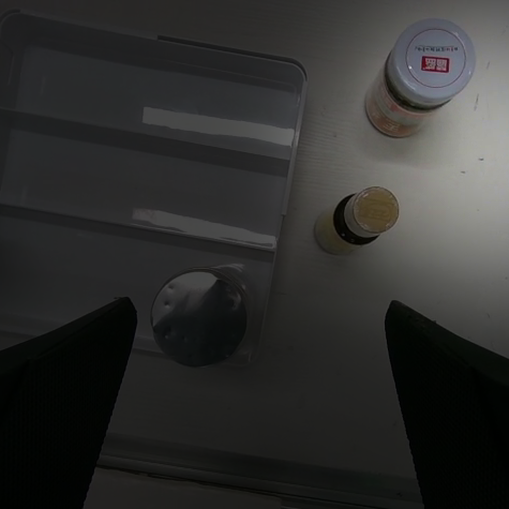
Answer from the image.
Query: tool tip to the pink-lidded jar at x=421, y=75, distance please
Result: It's 0.247 m.
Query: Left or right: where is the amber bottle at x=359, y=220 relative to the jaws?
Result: From what I can see, right.
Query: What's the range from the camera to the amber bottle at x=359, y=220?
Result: It's roughly 0.248 m from the lens.
